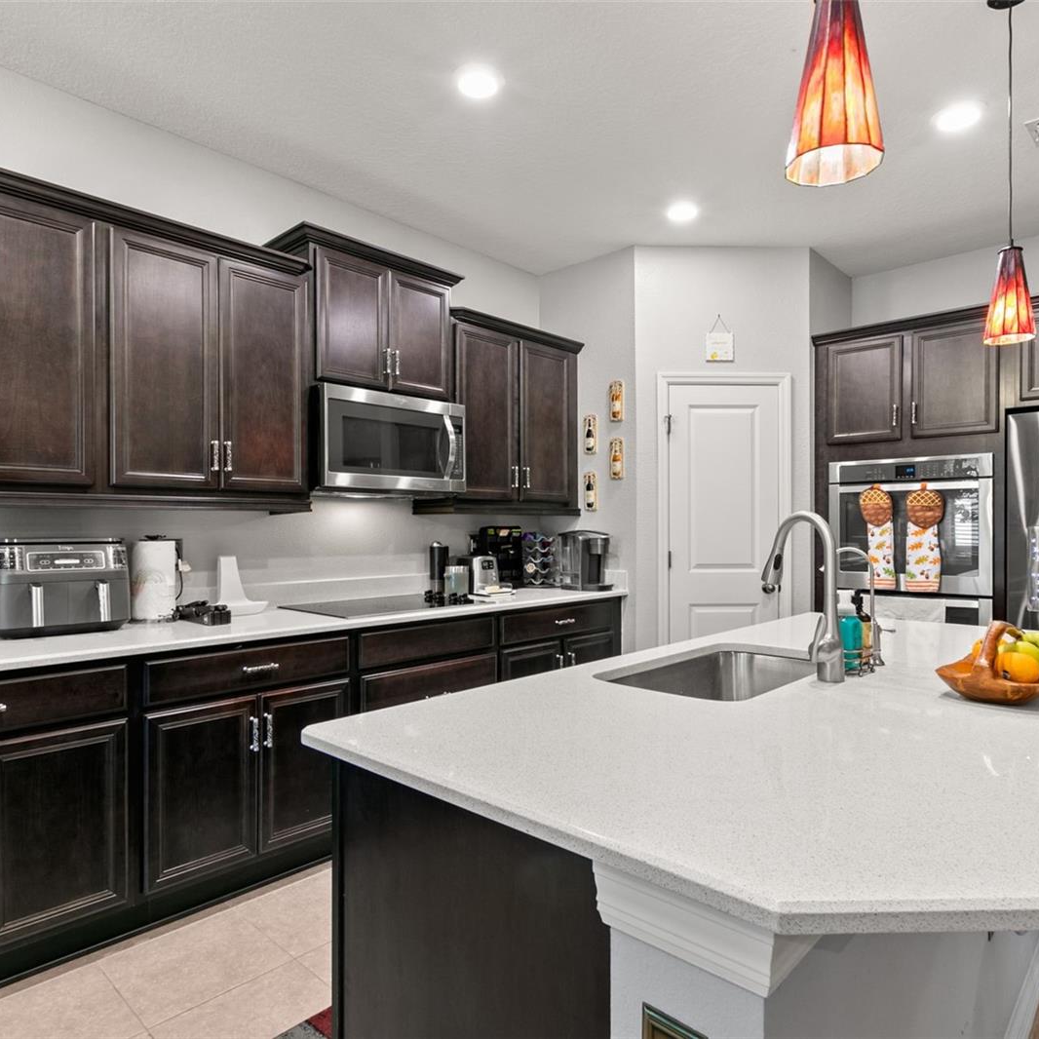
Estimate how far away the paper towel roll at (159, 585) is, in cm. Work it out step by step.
Edges: (155, 538), (157, 622)
Physical size ≈ 30.1 cm
Apparent size = √((157 − 155)² + (622 − 538)²) = 84 px
Focal length ≈ 740 px
Depth = focal length × physical size / apparent size = 740 × 30.1 / 84 = 265.2 cm
